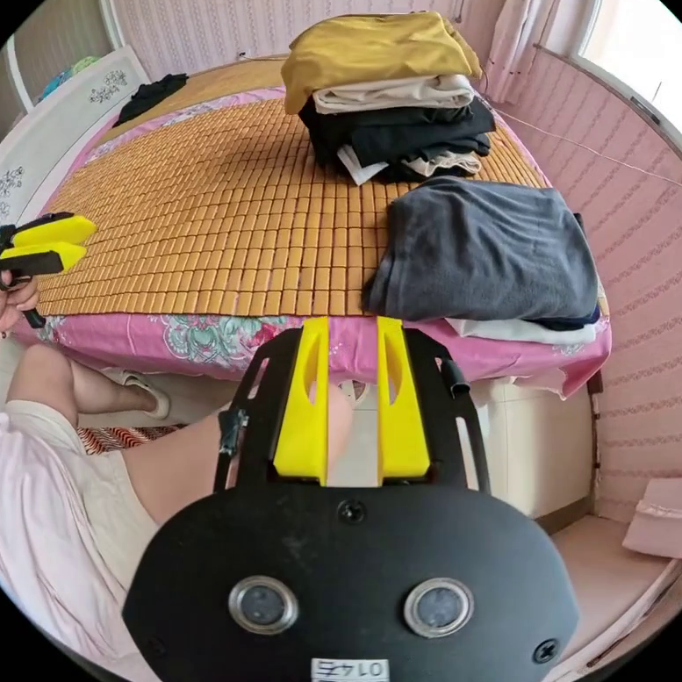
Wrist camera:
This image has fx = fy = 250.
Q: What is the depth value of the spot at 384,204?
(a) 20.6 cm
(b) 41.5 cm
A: b
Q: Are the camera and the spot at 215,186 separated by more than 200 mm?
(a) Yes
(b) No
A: a
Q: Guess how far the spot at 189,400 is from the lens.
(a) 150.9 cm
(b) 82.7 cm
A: b
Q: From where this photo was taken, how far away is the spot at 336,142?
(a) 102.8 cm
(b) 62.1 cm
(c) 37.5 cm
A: c
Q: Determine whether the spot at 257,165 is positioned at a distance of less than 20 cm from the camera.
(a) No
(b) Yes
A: a
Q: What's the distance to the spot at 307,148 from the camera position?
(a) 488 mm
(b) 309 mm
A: a
